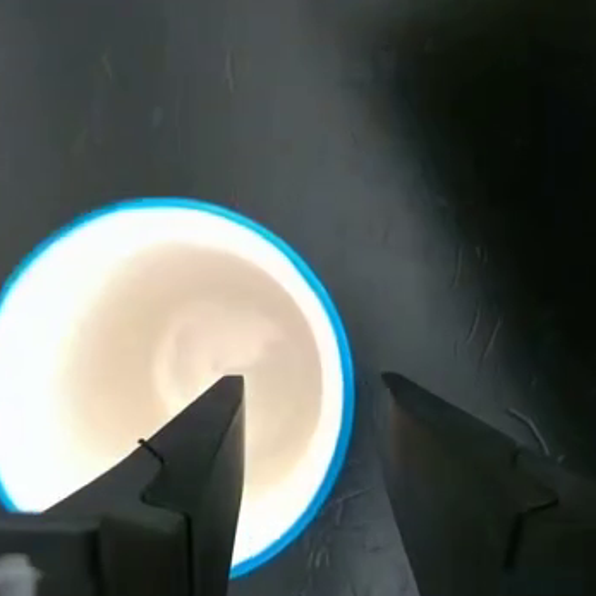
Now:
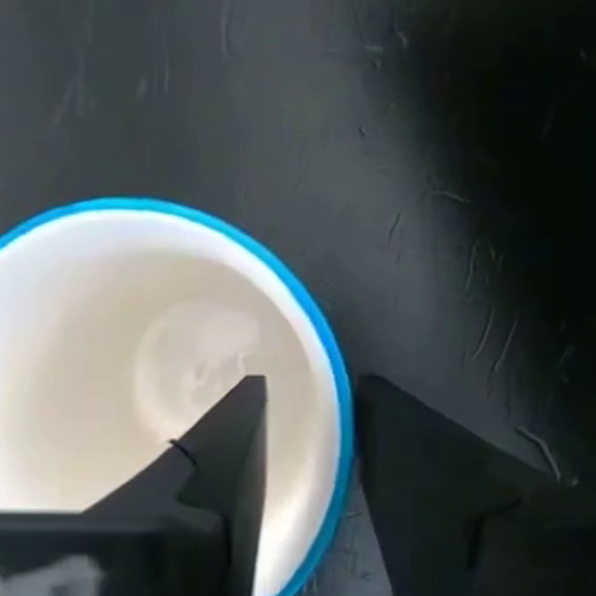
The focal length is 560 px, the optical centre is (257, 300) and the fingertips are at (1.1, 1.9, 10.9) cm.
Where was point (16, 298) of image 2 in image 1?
[63, 292]
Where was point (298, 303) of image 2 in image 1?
[314, 296]
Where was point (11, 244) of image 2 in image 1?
[58, 242]
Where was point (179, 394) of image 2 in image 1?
[197, 384]
